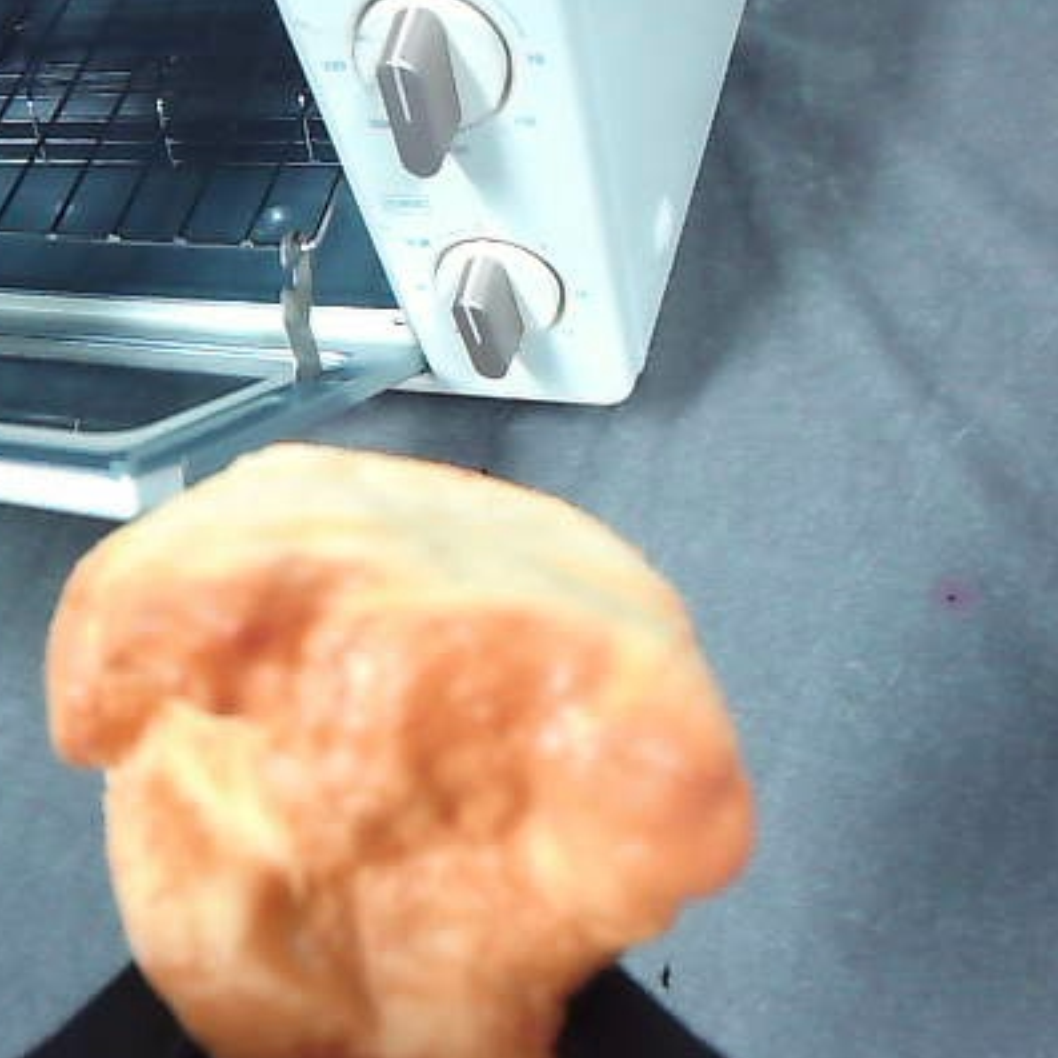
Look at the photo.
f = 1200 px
| the golden-brown bread near 385,798 width, estimated | 4.5 centimetres |
| closer to camera (the golden-brown bread near 385,798 vs the oven near 611,211) | The golden-brown bread |
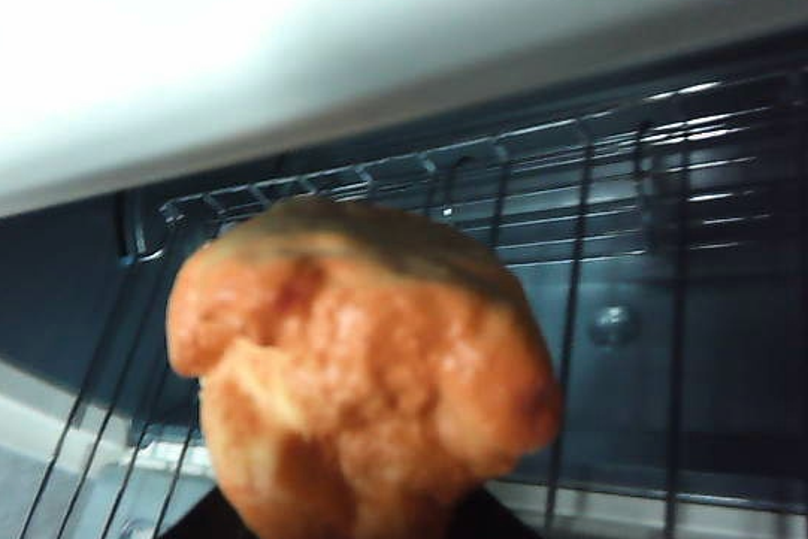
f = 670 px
| the bread near 362,408 width, estimated | 4.3 centimetres |
| closer to camera (the bread near 362,408 vs the rack near 601,229) | The bread |
